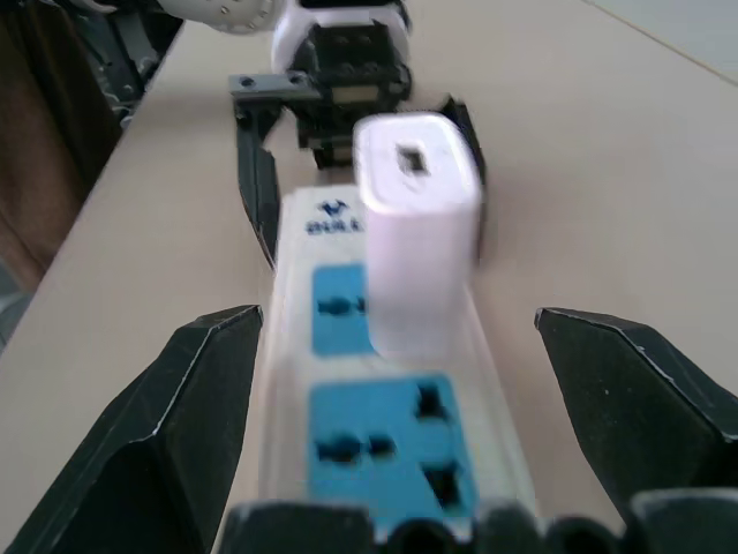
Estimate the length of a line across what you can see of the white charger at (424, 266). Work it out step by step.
Real size ≈ 6.1 cm
Endpoints: (412, 113), (432, 357)
Size in the image = √((432 − 412)² + (357 − 113)²) = 245 px
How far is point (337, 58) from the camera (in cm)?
18.1
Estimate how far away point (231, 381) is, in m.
0.08
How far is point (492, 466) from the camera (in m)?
0.10
